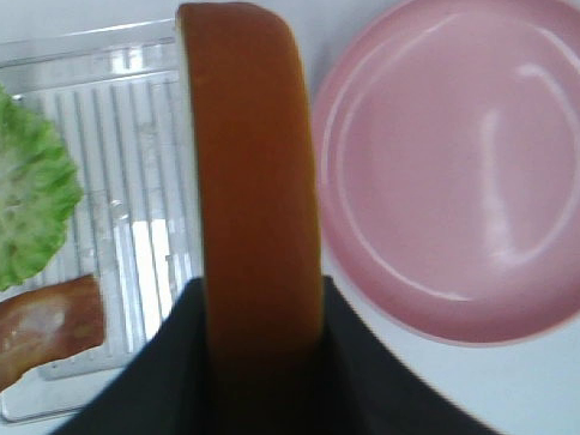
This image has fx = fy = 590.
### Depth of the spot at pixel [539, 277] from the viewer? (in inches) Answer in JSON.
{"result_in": 15}

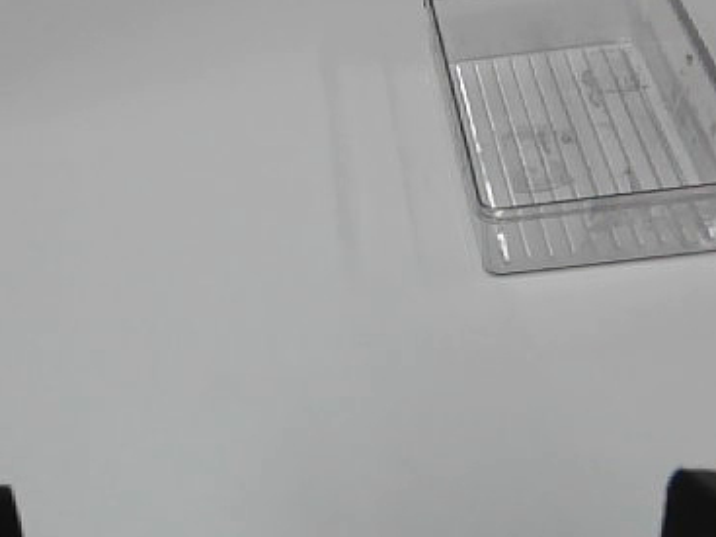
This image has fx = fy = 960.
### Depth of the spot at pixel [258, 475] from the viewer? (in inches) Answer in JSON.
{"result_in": 16}

